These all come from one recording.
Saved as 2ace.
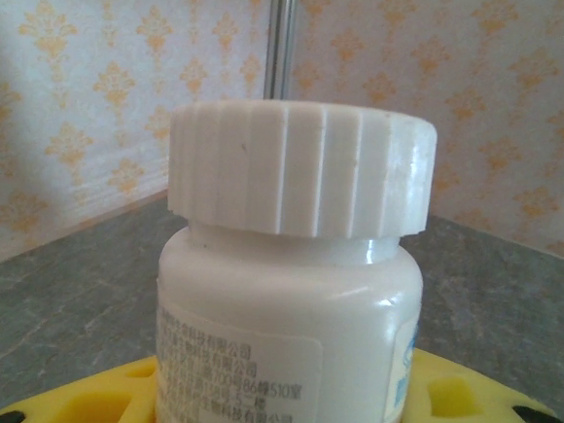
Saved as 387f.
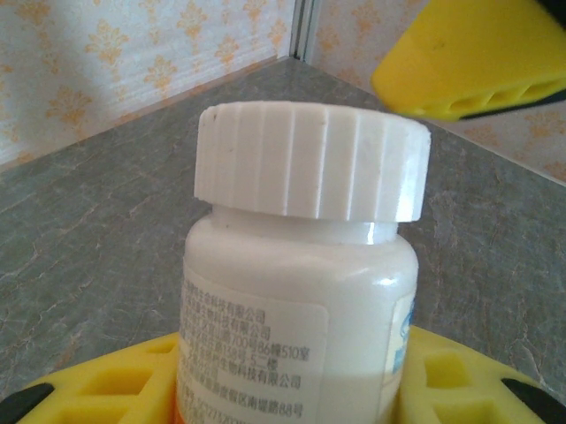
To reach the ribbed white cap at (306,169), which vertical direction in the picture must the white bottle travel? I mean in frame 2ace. up
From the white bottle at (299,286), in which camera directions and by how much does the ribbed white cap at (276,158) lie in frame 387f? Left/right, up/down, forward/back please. left 0.4 centimetres / up 2.1 centimetres / forward 0.2 centimetres
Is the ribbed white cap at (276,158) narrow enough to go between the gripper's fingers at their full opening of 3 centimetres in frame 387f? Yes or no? yes
